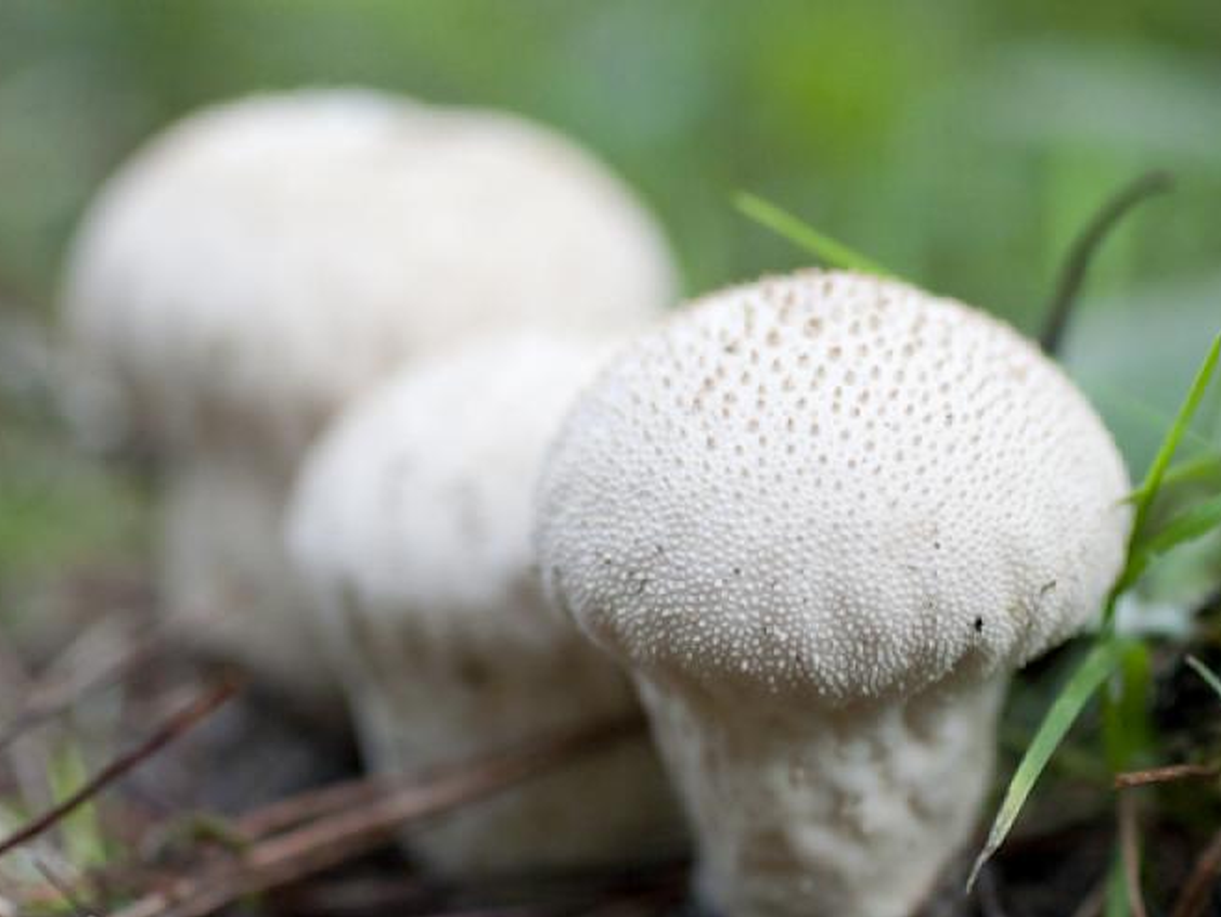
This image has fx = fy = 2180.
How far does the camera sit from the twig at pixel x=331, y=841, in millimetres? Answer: 188mm, roughly.
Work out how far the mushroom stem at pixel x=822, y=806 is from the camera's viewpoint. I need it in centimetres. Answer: I'd estimate 16cm.
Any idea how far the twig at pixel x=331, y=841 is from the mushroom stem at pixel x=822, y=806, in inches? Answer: About 2in, straight-line.
